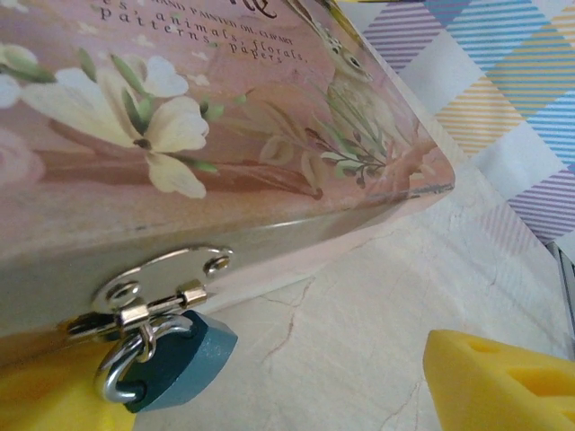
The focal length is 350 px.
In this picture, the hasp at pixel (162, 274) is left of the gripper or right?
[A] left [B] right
A

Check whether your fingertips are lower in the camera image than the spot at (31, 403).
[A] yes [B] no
B

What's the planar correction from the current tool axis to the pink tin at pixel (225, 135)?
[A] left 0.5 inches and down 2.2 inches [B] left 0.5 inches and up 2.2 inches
B

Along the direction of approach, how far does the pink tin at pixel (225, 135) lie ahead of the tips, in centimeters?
0.6 centimeters.

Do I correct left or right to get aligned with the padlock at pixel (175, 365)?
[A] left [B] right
A

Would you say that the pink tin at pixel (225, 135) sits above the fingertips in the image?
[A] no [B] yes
B

